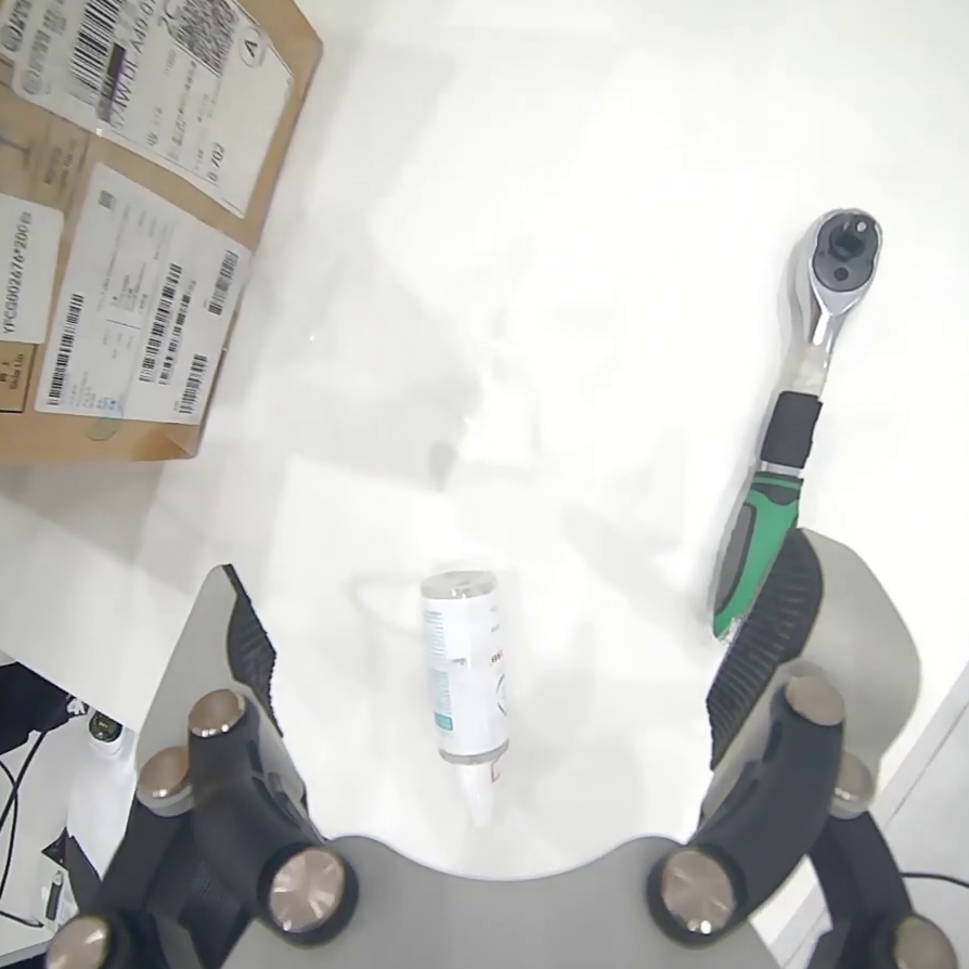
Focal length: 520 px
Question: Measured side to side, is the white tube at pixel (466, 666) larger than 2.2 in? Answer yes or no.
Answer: no

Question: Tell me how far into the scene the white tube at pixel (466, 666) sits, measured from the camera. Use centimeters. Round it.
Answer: about 27 cm

